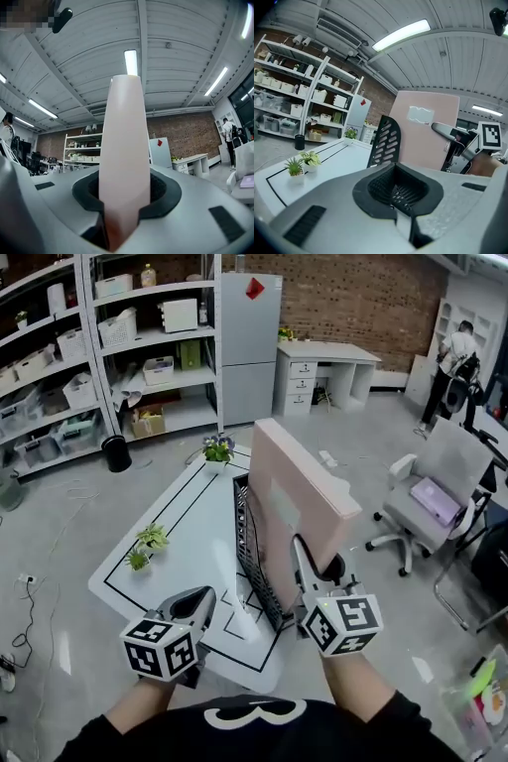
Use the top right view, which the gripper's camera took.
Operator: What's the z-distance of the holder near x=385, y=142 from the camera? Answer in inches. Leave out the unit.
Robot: 10.5
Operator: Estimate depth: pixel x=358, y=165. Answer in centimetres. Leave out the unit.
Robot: 42.4
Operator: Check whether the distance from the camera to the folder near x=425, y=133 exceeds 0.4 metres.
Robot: No
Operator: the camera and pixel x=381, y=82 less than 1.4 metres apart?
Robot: No
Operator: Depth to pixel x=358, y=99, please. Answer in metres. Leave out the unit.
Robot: 2.043
